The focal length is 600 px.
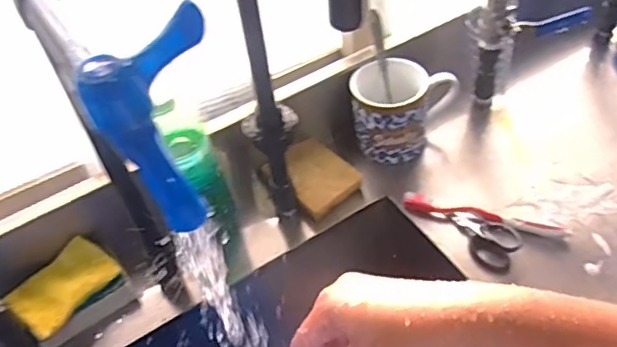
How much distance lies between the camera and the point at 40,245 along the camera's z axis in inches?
29.71

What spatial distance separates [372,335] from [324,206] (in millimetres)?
332

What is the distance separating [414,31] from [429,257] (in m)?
0.340

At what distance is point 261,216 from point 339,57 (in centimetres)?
26.5

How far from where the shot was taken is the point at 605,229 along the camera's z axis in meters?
0.644

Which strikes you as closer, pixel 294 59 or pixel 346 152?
pixel 346 152

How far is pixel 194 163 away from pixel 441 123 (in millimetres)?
416

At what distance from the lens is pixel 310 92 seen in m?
0.777

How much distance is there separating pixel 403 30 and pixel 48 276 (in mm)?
556

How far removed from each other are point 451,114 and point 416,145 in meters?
0.159

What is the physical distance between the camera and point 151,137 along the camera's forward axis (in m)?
0.287

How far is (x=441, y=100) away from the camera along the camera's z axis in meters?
0.734

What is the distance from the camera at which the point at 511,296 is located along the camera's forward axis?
1.142 feet

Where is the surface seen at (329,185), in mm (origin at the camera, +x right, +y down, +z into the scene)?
(25, 13, 692)

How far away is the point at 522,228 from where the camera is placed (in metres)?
0.651

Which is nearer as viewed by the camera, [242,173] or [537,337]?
[537,337]

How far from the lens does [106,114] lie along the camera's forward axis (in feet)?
0.890

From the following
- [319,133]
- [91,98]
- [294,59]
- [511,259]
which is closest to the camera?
[91,98]

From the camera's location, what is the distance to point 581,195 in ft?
2.232

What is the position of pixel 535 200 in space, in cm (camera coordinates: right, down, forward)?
(26.7, 3.2, 68.4)

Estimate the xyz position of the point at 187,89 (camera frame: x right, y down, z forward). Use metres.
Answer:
(-0.150, -0.105, 0.757)

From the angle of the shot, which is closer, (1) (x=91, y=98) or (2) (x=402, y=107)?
(1) (x=91, y=98)

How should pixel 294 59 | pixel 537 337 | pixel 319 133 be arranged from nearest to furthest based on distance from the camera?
pixel 537 337 → pixel 319 133 → pixel 294 59
